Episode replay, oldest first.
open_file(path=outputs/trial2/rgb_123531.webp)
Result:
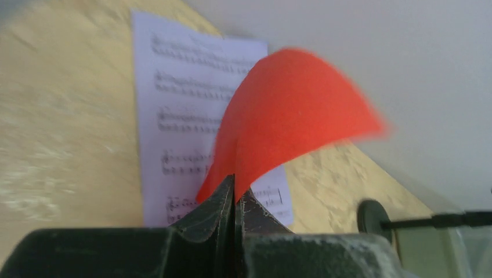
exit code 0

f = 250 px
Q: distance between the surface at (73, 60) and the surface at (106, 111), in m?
0.07 meters
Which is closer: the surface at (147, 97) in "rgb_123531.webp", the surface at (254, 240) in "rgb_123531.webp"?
the surface at (254, 240) in "rgb_123531.webp"
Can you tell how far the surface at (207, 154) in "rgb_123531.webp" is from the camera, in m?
0.33 meters
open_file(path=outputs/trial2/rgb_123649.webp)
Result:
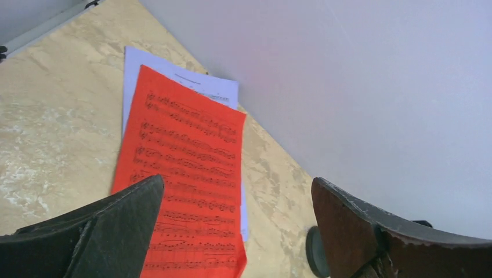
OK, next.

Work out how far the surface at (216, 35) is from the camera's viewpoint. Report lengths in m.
0.43 meters
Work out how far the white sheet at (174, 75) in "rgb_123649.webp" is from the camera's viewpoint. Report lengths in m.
0.41 meters
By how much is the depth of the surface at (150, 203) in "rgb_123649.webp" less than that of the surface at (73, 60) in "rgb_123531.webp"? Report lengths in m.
0.14 meters
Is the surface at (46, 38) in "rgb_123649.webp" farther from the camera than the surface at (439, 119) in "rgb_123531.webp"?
no
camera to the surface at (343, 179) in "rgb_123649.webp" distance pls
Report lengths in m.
0.63 meters
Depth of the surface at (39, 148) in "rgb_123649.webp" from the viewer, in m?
0.25 meters
